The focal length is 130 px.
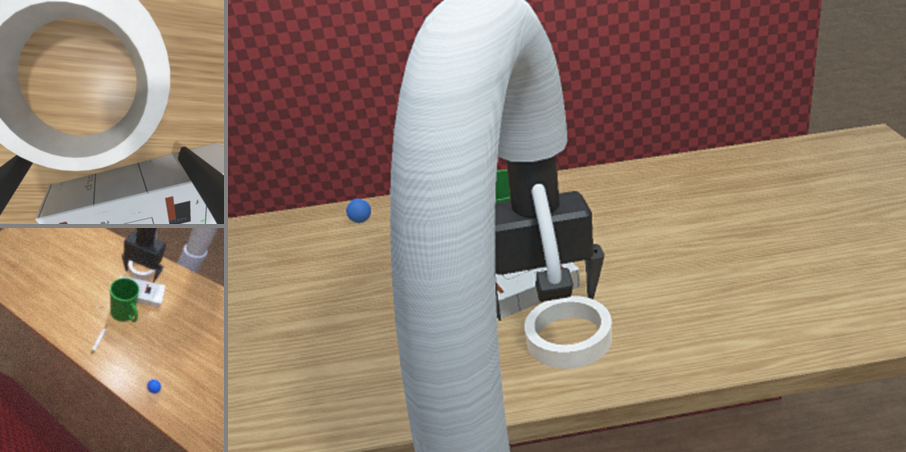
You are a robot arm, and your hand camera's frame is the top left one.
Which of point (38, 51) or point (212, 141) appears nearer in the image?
point (38, 51)

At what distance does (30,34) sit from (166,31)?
77mm

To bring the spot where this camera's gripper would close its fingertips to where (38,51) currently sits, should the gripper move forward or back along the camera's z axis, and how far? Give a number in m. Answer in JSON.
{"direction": "back", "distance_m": 0.018}

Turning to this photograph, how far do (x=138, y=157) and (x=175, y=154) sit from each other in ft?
0.106

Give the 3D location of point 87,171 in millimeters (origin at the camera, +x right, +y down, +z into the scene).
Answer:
(-23, 54, 117)

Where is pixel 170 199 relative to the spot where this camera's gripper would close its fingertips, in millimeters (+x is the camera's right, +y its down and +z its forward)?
(47, 35, 2)

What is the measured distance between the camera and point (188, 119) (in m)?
0.101

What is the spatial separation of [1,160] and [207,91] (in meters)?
0.169

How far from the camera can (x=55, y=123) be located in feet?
0.310

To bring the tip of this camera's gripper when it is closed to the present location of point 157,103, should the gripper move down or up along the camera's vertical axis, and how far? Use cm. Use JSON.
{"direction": "up", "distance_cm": 3.5}

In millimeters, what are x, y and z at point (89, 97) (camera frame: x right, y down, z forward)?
(-15, -10, 88)

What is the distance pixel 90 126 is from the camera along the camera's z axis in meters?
0.098

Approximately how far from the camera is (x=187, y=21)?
0.241ft

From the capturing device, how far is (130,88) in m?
0.087

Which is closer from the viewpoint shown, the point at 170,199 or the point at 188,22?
the point at 188,22

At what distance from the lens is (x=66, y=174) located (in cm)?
11.7

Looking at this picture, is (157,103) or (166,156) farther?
(166,156)

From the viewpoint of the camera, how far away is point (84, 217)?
97 millimetres

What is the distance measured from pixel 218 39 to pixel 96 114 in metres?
0.091

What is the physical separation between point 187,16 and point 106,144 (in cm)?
8.9

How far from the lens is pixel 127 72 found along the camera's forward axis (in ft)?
0.272

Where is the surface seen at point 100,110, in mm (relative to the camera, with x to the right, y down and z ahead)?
(-8, -1, 93)

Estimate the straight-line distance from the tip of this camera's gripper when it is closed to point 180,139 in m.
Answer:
0.064

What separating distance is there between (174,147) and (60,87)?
10.4 cm

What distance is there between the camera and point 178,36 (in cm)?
7.6
